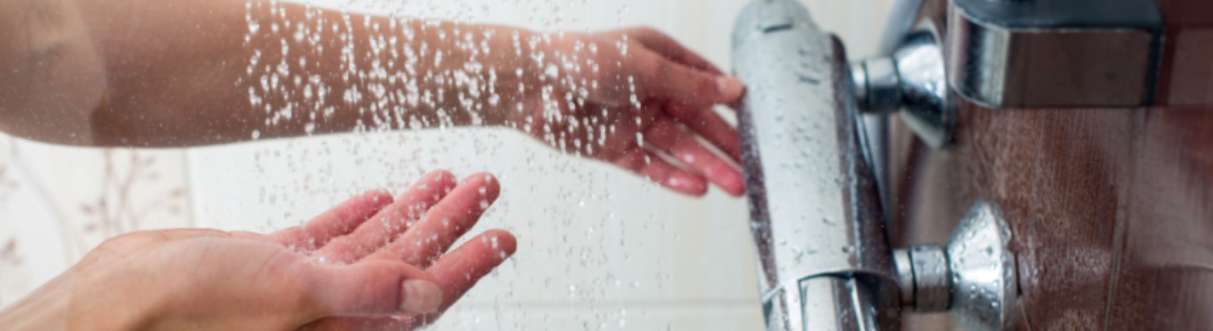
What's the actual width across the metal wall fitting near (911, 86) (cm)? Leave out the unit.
6.0

